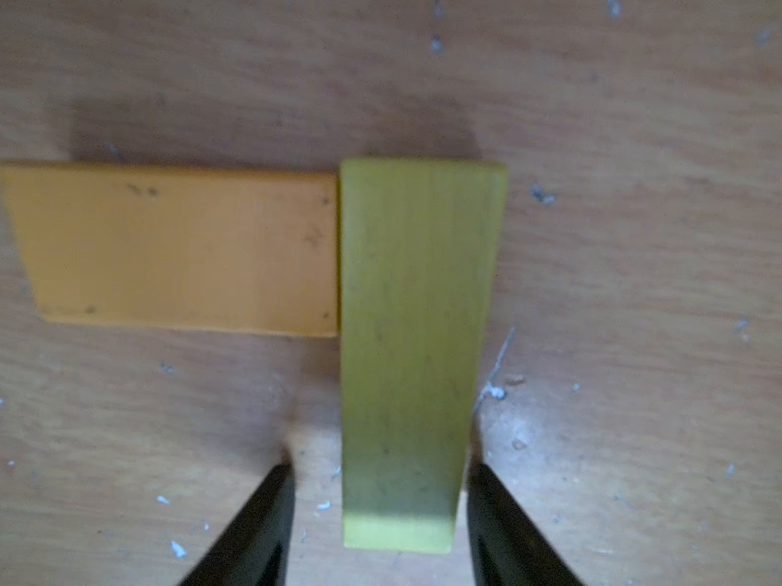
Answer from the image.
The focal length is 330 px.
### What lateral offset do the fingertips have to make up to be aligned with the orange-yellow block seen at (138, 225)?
left by 4 cm

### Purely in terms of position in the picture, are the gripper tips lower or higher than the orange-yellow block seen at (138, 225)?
lower

